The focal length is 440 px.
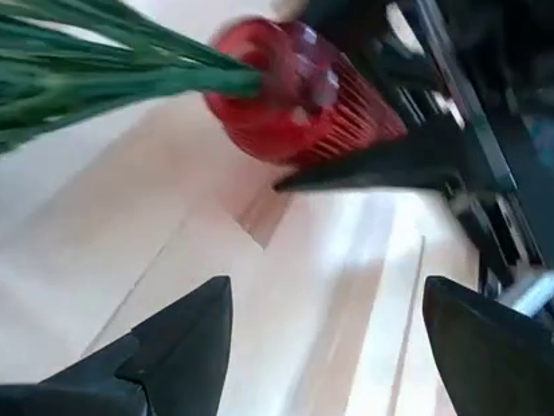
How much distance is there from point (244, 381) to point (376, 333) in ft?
0.372

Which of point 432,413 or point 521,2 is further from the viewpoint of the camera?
point 432,413

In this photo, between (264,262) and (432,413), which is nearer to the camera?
(264,262)

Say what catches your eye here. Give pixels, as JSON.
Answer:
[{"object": "green stems", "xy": [3, 65]}]

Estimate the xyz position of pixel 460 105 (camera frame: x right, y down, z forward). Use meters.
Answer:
(0.070, -0.039, 0.165)

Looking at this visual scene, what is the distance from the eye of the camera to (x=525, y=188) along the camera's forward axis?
0.469 feet

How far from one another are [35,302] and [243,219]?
0.103 meters

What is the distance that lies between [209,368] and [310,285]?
15.8 centimetres

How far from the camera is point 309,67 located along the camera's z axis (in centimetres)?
13.9

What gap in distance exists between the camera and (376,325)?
0.274 m

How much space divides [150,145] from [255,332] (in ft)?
0.317

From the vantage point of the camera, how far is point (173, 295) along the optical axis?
177 mm

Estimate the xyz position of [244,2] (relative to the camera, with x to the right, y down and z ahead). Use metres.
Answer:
(-0.020, -0.130, 0.279)

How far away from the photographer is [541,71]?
14.3 centimetres

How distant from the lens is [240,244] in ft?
0.695

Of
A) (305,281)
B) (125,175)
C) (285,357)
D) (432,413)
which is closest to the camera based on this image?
(125,175)

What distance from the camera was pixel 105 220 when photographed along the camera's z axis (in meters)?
0.166

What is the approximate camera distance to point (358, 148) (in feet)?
0.540
